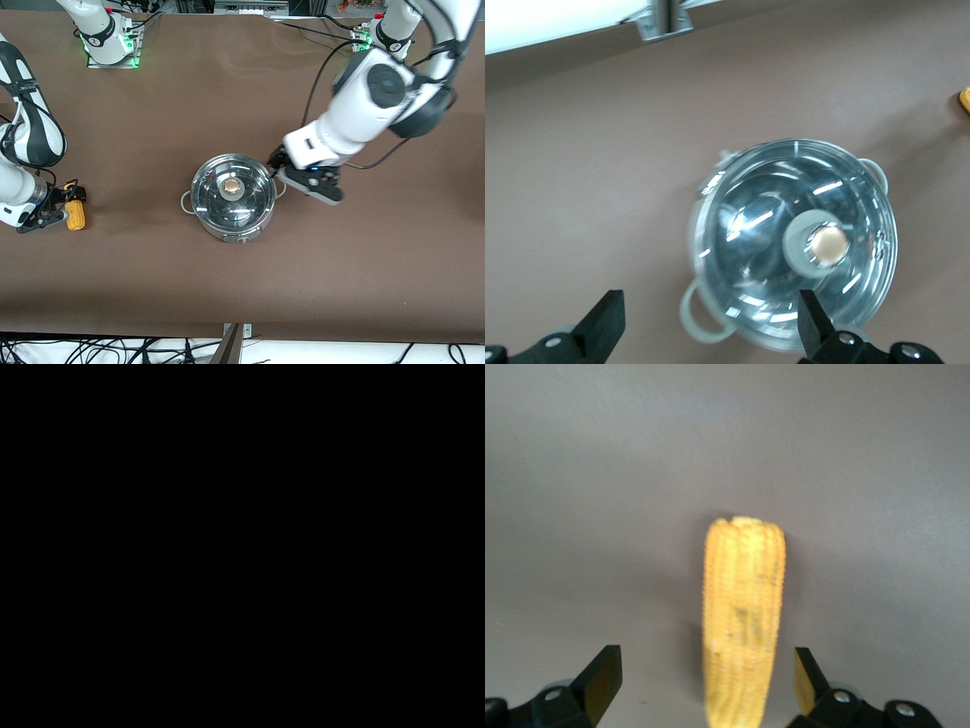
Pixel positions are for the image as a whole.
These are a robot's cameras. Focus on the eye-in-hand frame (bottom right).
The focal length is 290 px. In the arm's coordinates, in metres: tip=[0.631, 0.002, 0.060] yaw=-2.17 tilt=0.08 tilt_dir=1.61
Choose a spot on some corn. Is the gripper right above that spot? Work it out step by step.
Corn: at (743, 614)
Where the gripper would land: (713, 639)
Error right in the picture ≈ 0.018 m
Error up in the picture ≈ 0.017 m
Picture right, in the arm's axes = (cos(yaw), sin(yaw)) = (cos(-2.17), sin(-2.17)) = (-0.564, -0.826)
Picture up, in the arm's axes = (-sin(yaw), cos(yaw)) = (0.826, -0.564)
Move = error right × picture right + error up × picture up = 0.018 × (-0.564, -0.826) + 0.017 × (0.826, -0.564) = (0.004, -0.024) m
New position = tip + move = (0.631, 0.002) + (0.004, -0.024) = (0.635, -0.022) m
Length of the move = √(0.004² + (-0.024)²) = 0.024 m
Lined up (within 0.02 m)? 0.024 ≥ 0.02, so no
